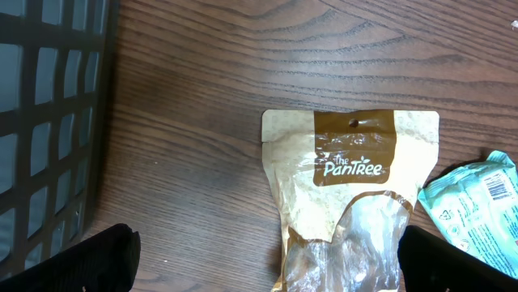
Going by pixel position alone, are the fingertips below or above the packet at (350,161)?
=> below
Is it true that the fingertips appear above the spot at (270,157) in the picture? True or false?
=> false
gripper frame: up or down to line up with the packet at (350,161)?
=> down
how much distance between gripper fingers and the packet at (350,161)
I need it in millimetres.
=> around 145 millimetres
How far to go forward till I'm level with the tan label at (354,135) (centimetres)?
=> around 13 centimetres
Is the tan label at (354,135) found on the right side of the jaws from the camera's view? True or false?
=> true
